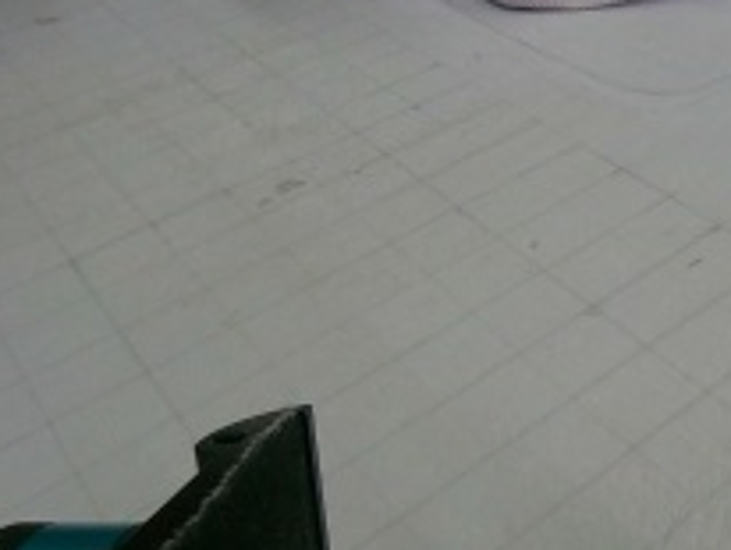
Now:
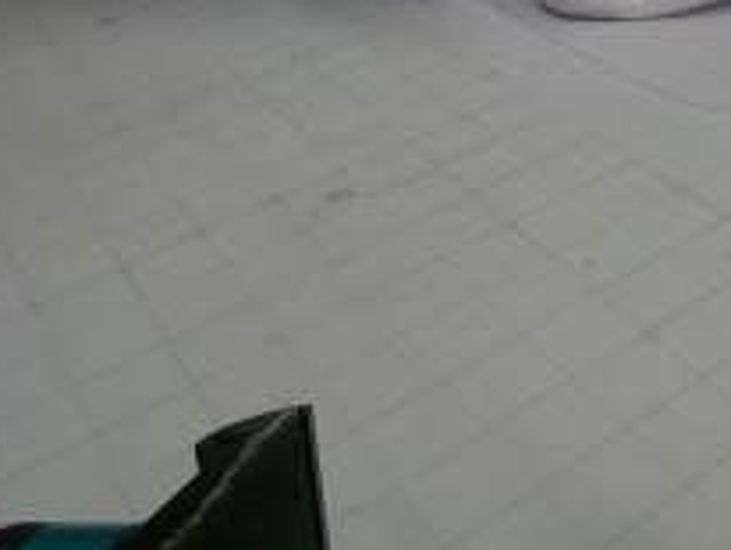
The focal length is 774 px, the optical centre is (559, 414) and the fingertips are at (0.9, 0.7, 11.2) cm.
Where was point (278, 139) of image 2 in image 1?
[226, 133]
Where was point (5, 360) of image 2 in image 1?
out of view
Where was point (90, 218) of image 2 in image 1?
[37, 214]
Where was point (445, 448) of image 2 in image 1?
[398, 423]
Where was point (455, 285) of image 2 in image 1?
[406, 268]
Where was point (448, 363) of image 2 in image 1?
[400, 342]
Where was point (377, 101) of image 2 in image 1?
[325, 93]
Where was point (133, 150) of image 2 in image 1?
[79, 147]
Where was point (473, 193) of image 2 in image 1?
[421, 180]
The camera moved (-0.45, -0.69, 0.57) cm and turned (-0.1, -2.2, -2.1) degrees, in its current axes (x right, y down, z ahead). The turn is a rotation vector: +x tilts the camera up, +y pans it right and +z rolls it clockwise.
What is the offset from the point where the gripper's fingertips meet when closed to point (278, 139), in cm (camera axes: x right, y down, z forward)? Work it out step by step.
In image 1: (226, 133)
Lens distortion: small
Corrected for the turn = (226, 133) rotated by (0.1, 2.2, 2.1) degrees = (271, 124)
Parallax in y = 124 - 139 = -15 px
Pixels from centre = 124 - 414 = -290 px
Depth = (focal length × move down - pixels from centre × move ahead) / parallax = (774 × (-0.69) - (-290) × 0.57) / (-15) = (-534.06 - (-165.3)) / (-15) = -368.76 / (-15) = 24.6 cm
Right of the camera = (x - centre x) × depth / focal length = (278 - 559) × 24.6 / 774 = -8.9 cm
Down from the camera = (y - centre y) × depth / focal length = (139 - 414) × 24.6 / 774 = -8.7 cm
Offset = (right, down, depth) - fingertips = (-8.9, -8.7, 24.6) - (0.9, 0.7, 11.2) = (-9.8, -9.4, 13.4) cm
If I closed now, would that point be between the fingertips? no
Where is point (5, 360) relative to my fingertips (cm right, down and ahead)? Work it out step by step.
In image 1: out of view, so can't triangulate
Depth ≈ 19.2 cm
Right of the camera ≈ -13.9 cm
Down from the camera ≈ -1.4 cm
Offset = (right, down, depth) - fingertips = (-13.9, -1.4, 19.2) - (0.9, 0.7, 11.2) = (-14.8, -2.1, 8.0) cm
If I closed now, would that point be between the fingertips? no
